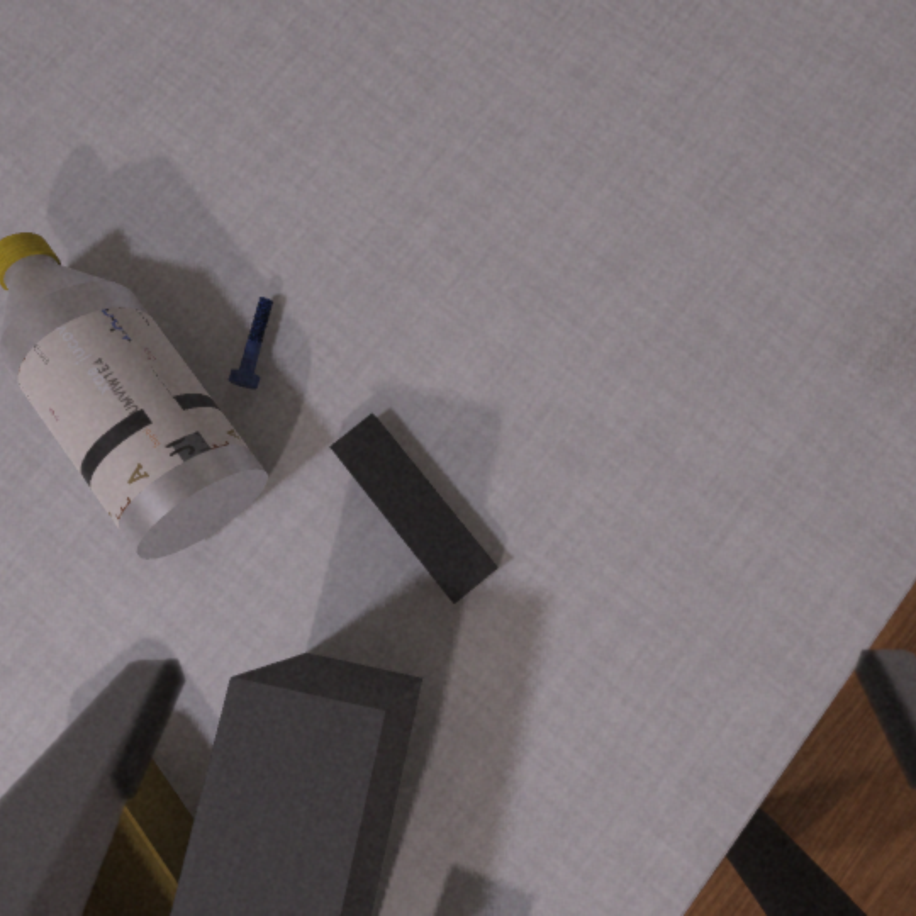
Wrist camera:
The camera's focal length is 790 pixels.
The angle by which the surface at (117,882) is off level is 0°.
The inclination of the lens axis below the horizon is 80°.
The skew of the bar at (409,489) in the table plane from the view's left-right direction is 51°.
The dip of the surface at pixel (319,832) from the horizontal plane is 0°.
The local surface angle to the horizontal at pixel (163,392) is 44°.
